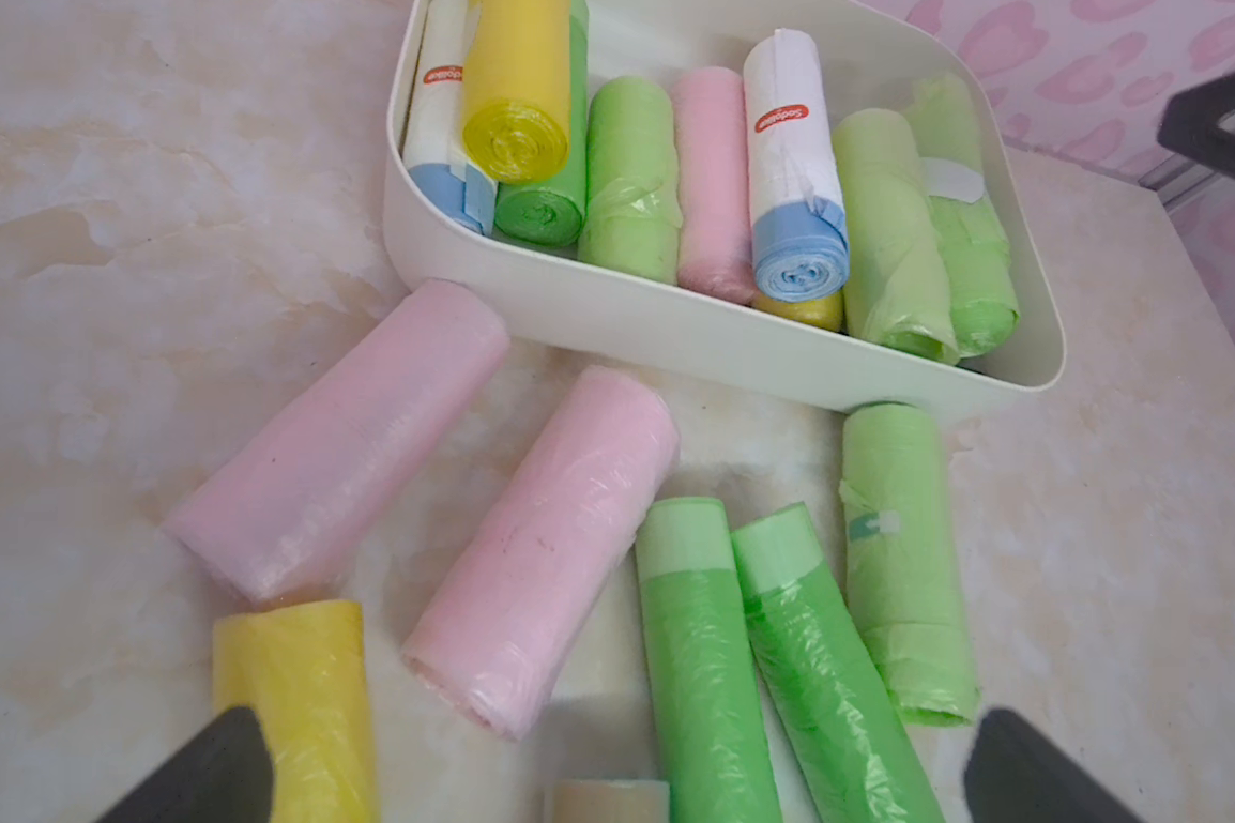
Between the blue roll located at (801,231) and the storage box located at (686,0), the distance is 8 inches.
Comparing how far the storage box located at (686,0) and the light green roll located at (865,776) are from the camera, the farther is the storage box.
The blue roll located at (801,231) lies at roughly 13 inches from the camera.
